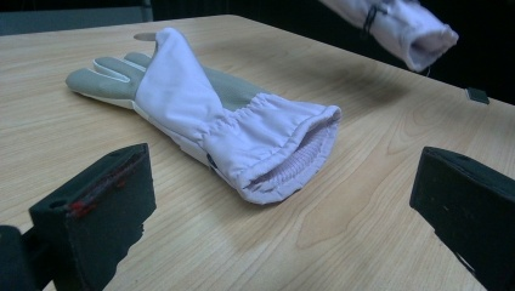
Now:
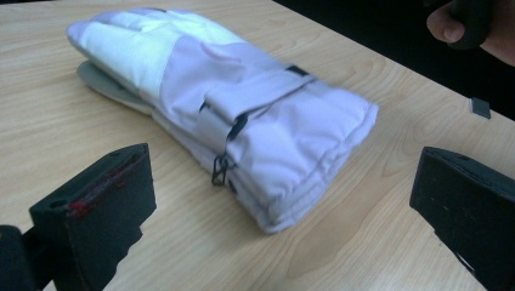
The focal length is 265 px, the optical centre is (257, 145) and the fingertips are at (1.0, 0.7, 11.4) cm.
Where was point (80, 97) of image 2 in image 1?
[75, 101]
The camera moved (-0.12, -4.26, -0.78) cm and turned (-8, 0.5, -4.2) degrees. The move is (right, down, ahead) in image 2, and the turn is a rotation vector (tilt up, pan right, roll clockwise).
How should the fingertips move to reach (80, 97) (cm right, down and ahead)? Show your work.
Same point in image 1: (75, 101)
Lens distortion: small
Without the rotation = (75, 101) rotated by (8, -0.5, 4.2) degrees = (70, 47)
Shift in y = 47 - 97 = -50 px
Pixels from centre = 47 - 145 = -98 px
Depth = (focal length × move down - pixels from centre × move ahead) / shift = (265 × (-4.26) - (-98) × (-0.78)) / (-50) = (-1128.9 - 76.44) / (-50) = -1205.34 / (-50) = 24.1 cm
Right of the camera ≈ -16.3 cm
Down from the camera ≈ -4.5 cm
Offset = (right, down, depth) - fingertips = (-16.3, -4.5, 24.1) - (1.0, 0.7, 11.4) = (-17.3, -5.2, 12.7) cm
Is that point where the fingertips would close? no
